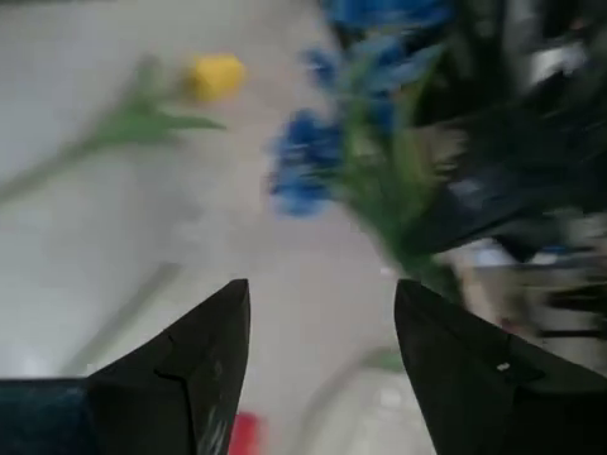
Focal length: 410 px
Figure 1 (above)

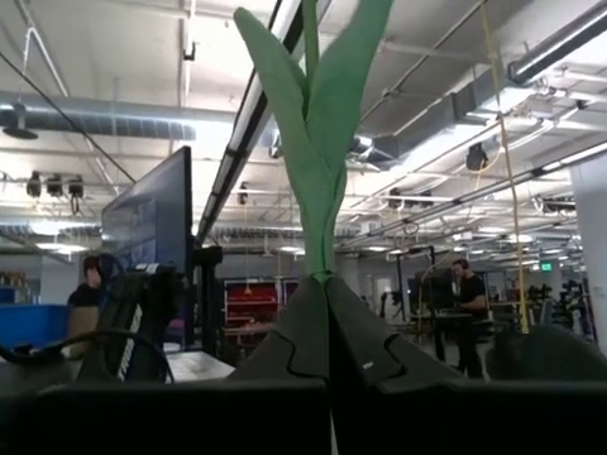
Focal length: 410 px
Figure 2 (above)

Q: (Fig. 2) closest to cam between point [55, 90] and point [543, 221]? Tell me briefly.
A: Of point [55, 90] and point [543, 221], the camera is closer to point [55, 90].
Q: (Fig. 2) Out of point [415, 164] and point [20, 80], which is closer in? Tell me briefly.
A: Comparing point [415, 164] with point [20, 80], the nearer to the camera is point [20, 80].
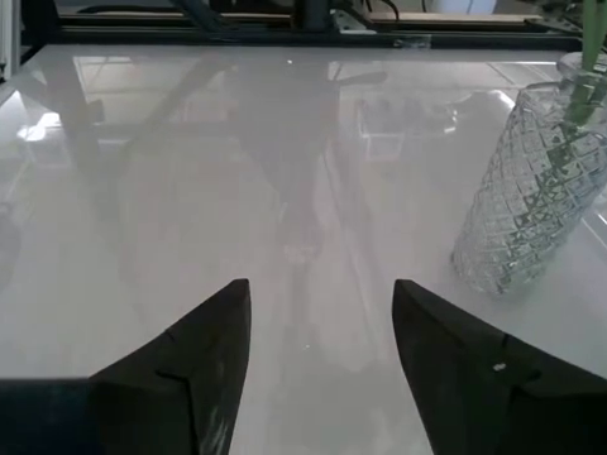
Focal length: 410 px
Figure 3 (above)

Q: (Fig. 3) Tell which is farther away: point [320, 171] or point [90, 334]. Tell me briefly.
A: Checking point [320, 171] against point [90, 334], the farther from the camera turns out to be point [320, 171].
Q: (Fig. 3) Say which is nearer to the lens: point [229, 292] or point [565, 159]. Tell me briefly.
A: Of point [229, 292] and point [565, 159], the shallower in depth is point [229, 292].
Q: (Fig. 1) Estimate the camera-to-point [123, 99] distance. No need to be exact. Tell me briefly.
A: Seen from the camera, point [123, 99] lies at a depth of 11in.
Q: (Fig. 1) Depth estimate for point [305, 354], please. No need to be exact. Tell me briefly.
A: Point [305, 354] sits 16in from the camera.
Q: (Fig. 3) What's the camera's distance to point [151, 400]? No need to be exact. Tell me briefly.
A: From the lens, point [151, 400] is about 2in away.
